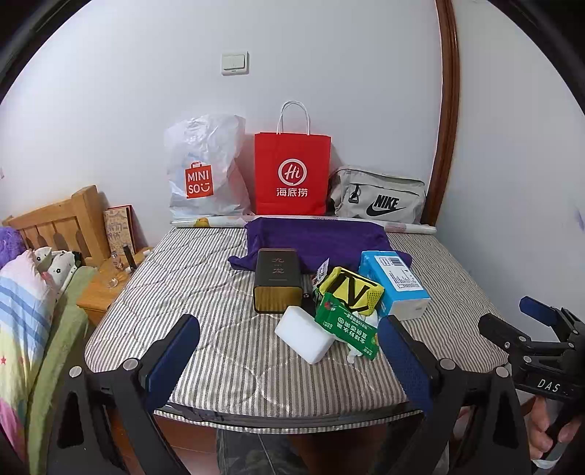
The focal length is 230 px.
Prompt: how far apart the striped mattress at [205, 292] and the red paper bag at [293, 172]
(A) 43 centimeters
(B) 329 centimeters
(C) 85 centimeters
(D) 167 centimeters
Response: (A)

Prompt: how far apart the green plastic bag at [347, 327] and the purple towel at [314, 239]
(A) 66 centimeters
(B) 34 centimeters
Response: (B)

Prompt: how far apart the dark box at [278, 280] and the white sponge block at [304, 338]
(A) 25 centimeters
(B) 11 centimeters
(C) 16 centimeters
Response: (B)

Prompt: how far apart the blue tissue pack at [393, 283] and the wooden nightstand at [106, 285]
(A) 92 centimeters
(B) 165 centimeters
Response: (A)

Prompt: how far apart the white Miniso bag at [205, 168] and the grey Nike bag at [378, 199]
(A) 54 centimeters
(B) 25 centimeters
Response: (A)

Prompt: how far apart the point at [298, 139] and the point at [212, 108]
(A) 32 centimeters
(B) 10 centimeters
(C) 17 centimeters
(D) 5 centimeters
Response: (A)

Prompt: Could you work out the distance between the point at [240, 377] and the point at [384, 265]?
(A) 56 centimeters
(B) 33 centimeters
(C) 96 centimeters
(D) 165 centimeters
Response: (B)

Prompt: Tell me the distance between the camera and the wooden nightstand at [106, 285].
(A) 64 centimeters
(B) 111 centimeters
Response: (A)

